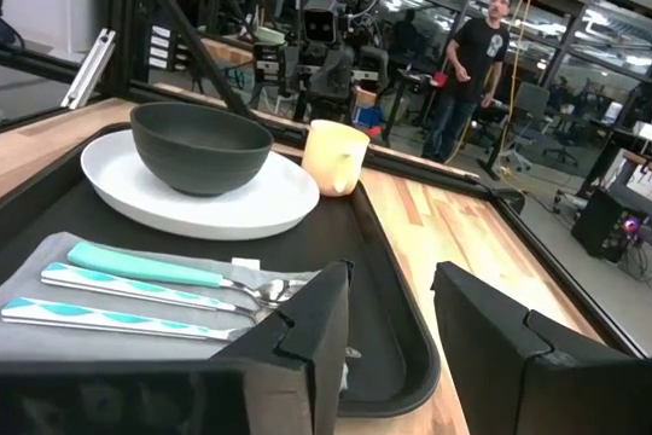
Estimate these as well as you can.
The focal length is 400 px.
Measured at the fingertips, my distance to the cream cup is 43.3cm.
